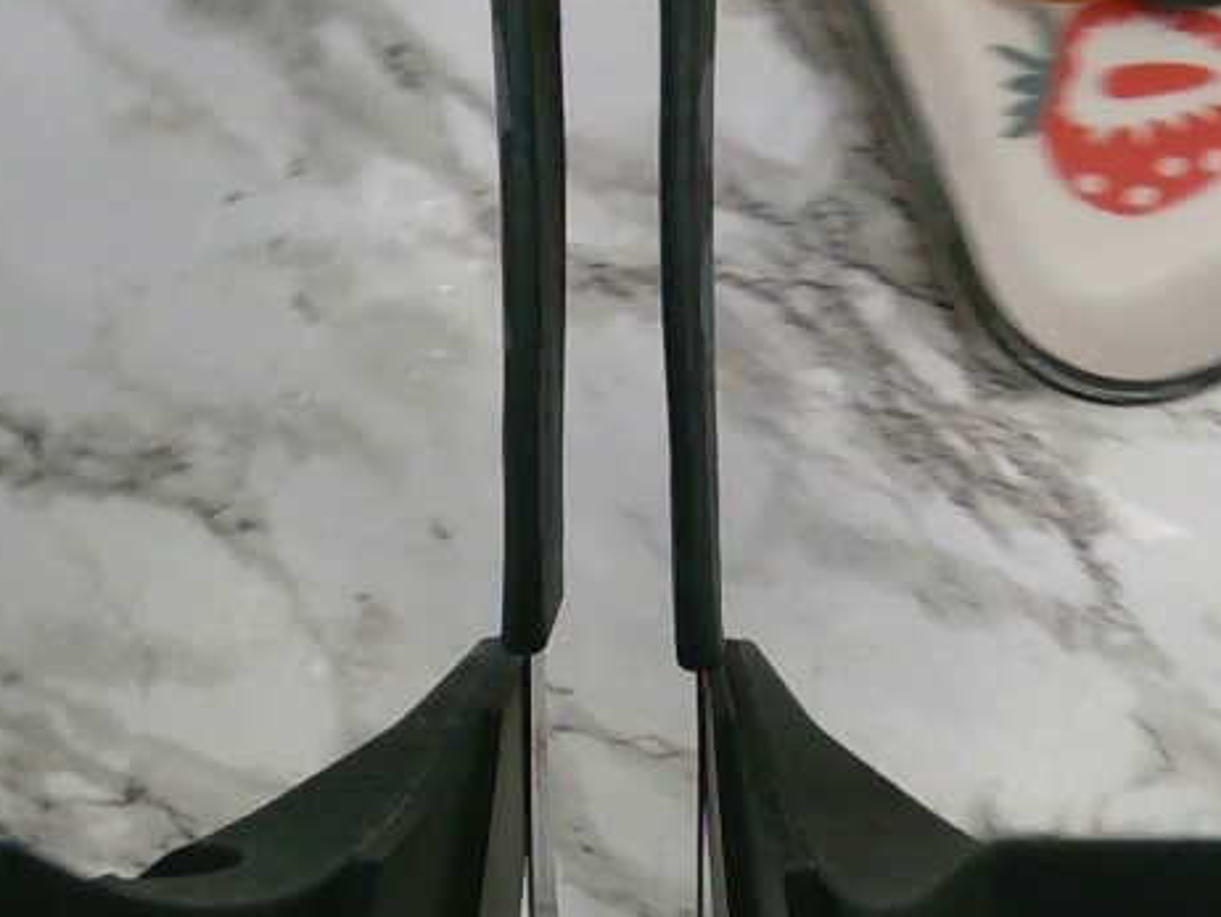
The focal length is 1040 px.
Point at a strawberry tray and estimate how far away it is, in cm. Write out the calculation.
Location: (1161, 194)
Endpoints: (1085, 394), (1162, 10)
Apparent span = sqrt((1162 - 1085)**2 + (394 - 10)**2) = 392 px
Real span ~ 8.5 cm
Distance from the camera = focal length * real span / apparent span = 1040 * 8.5 / 392 = 22.6 cm
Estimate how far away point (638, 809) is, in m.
0.240
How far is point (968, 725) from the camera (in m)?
0.245
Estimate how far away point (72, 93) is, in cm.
20.5
